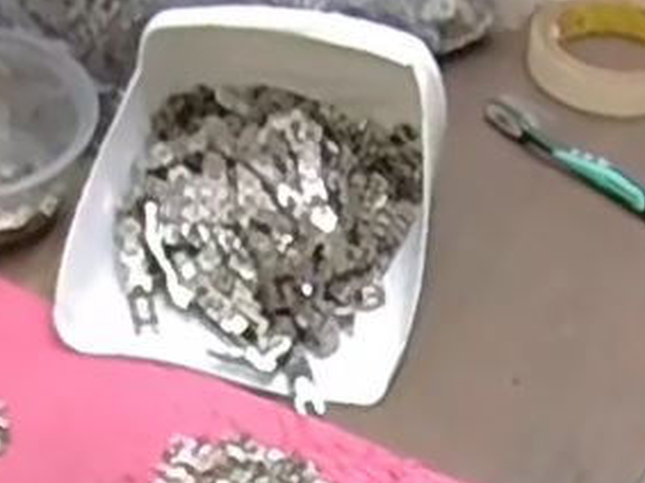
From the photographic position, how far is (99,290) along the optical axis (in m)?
0.558

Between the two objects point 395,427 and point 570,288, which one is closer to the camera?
point 395,427

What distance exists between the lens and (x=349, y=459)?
1.617ft

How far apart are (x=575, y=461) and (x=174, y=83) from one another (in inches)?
11.04

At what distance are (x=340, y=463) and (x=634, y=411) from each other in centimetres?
12.7

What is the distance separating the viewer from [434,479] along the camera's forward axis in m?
0.485

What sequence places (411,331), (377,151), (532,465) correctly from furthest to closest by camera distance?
1. (377,151)
2. (411,331)
3. (532,465)

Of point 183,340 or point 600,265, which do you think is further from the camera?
point 600,265

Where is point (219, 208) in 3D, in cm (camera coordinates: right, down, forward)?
(-4.5, -1.5, 56.7)

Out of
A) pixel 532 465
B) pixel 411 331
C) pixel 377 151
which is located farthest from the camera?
pixel 377 151

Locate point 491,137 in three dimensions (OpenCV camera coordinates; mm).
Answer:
(89, -55, 672)

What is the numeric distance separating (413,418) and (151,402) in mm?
106

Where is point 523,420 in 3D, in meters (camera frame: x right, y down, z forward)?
(0.083, 0.074, 0.524)

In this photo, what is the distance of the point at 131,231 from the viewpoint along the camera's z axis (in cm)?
57.0

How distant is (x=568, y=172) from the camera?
65.1cm

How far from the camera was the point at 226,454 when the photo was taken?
1.608 feet

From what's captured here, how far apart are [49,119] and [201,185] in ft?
0.335

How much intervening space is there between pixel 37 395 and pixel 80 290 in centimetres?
5.5

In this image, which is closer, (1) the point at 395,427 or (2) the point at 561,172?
(1) the point at 395,427

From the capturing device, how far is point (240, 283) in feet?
1.817

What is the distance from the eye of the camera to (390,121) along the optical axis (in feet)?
2.074

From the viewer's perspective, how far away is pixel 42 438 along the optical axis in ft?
1.650

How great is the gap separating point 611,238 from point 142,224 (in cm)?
22.7
